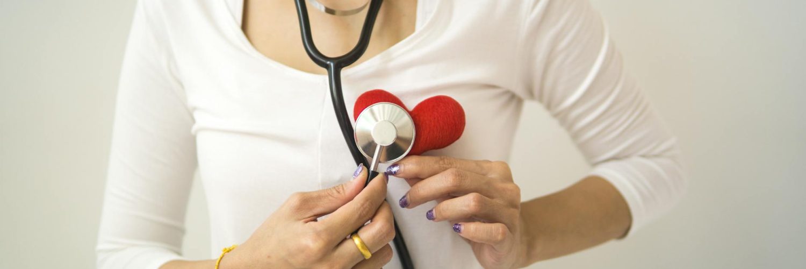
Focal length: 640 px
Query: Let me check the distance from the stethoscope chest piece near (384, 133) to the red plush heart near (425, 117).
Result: 4.2 cm
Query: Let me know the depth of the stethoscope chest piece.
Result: 45.5 cm
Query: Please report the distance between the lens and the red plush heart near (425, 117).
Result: 48.3 cm
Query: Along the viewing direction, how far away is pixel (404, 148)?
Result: 46.9 cm
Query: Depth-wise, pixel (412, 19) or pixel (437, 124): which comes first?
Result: Pixel (437, 124)
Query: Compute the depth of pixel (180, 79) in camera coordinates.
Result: 60.1 cm
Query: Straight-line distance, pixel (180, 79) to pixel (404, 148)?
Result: 25.6 cm
